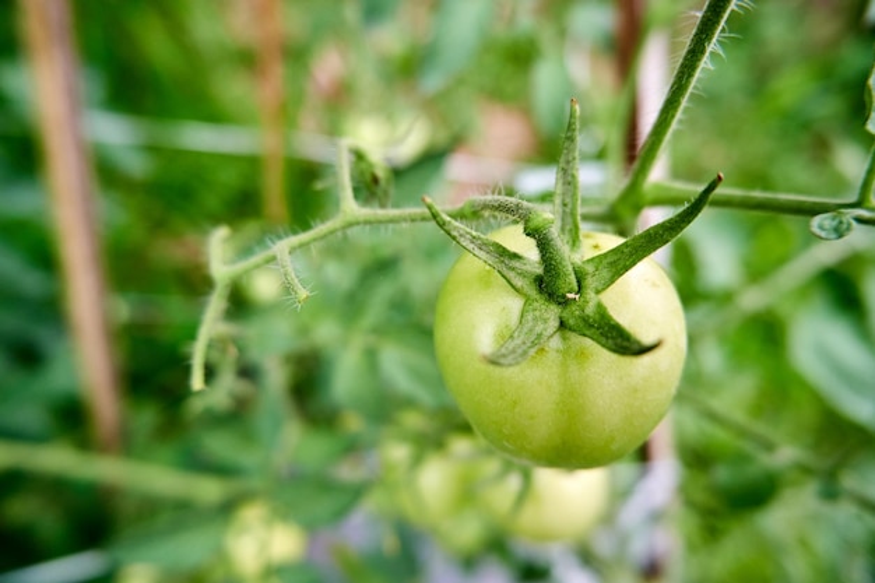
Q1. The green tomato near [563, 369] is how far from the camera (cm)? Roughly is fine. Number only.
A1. 19

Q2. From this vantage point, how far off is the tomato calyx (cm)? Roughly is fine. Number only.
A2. 19

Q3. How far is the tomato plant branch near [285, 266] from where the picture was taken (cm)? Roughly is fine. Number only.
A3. 21

